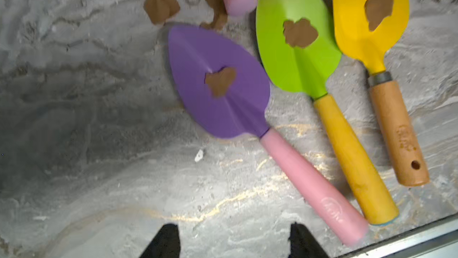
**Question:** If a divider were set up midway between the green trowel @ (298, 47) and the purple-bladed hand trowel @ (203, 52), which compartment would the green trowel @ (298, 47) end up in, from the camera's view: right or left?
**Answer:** right

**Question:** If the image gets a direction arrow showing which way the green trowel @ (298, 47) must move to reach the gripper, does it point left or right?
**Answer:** left

